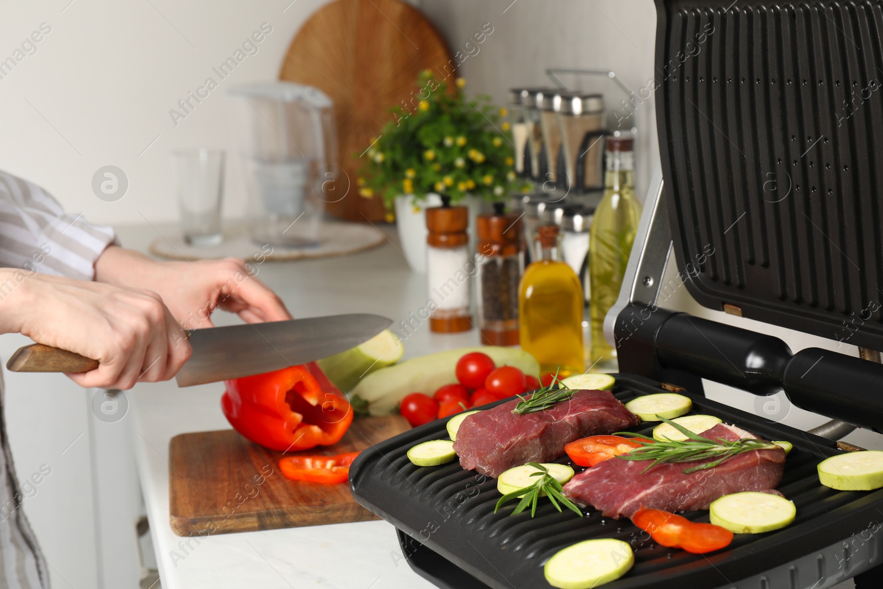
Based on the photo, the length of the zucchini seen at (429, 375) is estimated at 0.2 meters.
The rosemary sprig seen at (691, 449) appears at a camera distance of 0.9 meters.
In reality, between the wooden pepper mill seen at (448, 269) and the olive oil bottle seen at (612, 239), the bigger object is the olive oil bottle.
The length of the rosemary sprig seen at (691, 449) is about 0.1 meters.
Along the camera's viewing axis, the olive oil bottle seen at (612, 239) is 1.4 meters out.
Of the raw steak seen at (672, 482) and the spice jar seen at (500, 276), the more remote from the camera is the spice jar.
